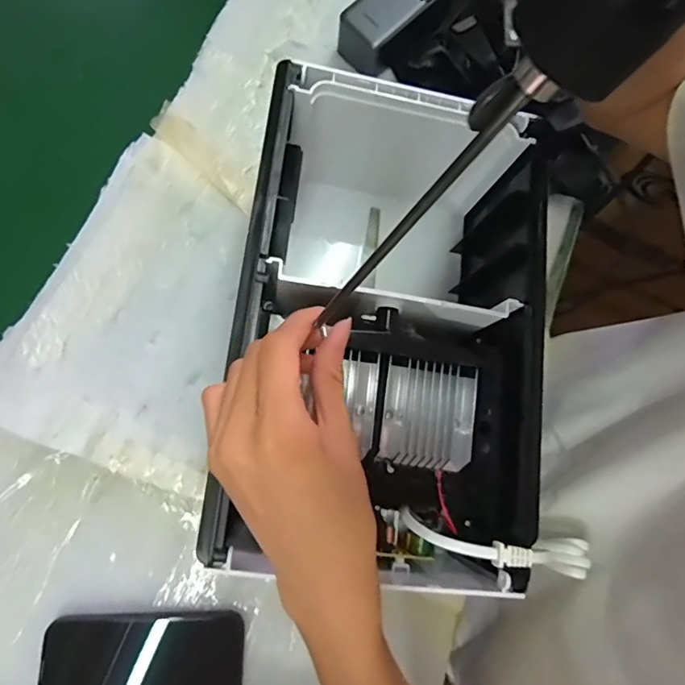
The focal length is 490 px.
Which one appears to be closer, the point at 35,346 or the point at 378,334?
the point at 378,334

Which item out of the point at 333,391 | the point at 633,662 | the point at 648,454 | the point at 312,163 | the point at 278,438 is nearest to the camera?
the point at 278,438

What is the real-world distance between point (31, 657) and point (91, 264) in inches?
12.48

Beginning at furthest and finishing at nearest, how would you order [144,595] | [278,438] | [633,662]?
[144,595]
[633,662]
[278,438]

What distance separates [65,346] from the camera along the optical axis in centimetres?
41.4

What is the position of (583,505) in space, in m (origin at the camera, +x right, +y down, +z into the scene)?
(0.190, 0.129, 0.387)

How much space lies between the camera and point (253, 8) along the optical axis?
523mm

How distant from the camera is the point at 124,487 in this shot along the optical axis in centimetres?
41.0

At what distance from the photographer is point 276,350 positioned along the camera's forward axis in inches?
8.95

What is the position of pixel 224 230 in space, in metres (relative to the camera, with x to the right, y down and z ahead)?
(-0.112, -0.106, 0.465)

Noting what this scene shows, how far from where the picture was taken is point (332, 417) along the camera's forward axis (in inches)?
9.44

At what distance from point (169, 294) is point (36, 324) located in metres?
0.11

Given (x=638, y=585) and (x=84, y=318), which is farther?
(x=84, y=318)

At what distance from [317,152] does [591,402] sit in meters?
0.32

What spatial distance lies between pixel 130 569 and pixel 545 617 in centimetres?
33.7

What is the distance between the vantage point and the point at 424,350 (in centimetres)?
34.8

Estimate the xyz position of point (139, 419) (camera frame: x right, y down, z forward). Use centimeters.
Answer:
(-17.4, 6.6, 41.9)

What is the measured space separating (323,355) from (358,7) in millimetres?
415

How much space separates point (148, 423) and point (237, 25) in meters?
0.41

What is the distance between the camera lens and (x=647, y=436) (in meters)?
0.34

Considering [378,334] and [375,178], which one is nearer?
[378,334]

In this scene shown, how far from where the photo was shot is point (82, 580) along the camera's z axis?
0.39 metres

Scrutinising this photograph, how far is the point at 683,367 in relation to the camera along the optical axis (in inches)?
12.59
